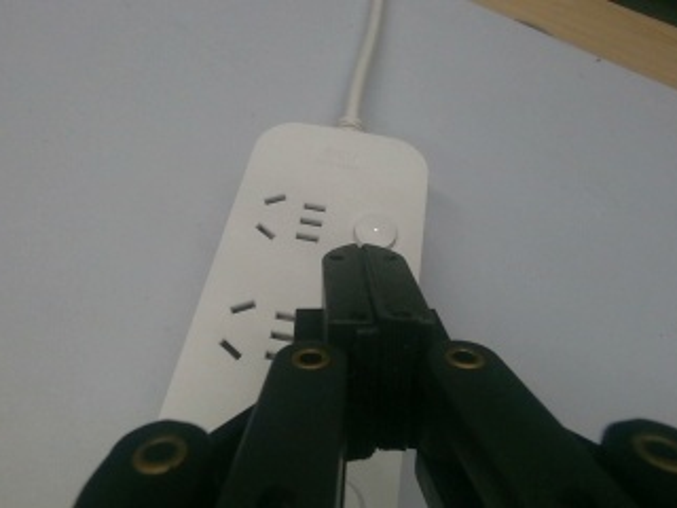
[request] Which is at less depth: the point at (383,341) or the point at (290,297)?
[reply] point at (383,341)
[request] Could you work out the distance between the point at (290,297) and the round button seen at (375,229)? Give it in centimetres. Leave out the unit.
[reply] 3.8
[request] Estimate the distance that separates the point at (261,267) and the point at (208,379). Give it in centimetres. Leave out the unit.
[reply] 3.9
